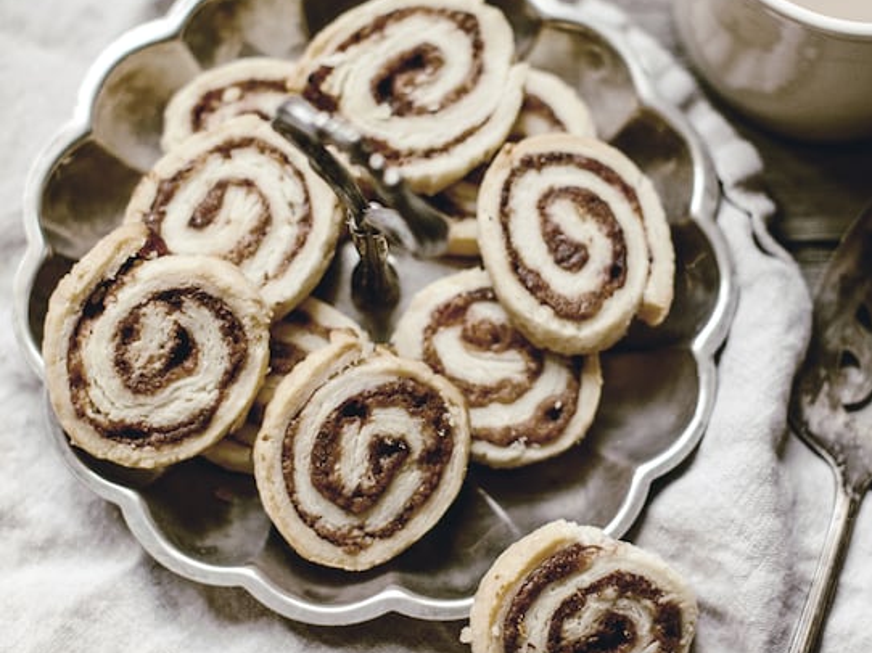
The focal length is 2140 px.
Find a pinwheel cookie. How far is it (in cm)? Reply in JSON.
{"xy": [153, 351], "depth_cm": 62.2}
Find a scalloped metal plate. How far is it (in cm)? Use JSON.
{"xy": [488, 504], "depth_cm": 64.7}
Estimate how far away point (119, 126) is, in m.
0.660
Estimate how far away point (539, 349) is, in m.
0.646
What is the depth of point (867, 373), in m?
0.661
